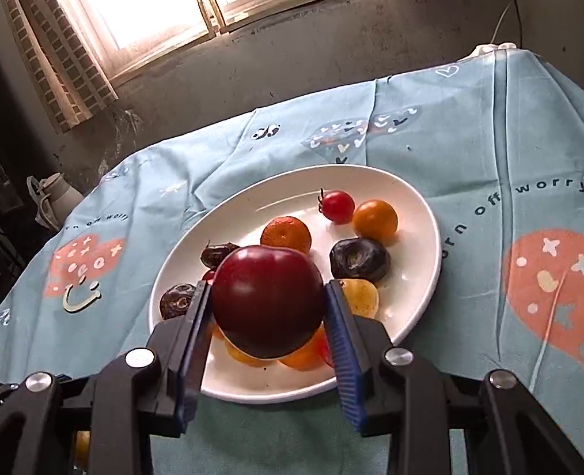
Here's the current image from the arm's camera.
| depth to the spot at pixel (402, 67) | 0.962 metres |
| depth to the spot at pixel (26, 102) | 1.237 metres |
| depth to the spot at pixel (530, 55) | 0.414 metres |
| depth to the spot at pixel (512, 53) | 0.434 metres |
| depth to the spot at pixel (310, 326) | 0.114 metres |
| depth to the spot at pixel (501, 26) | 0.756 metres |
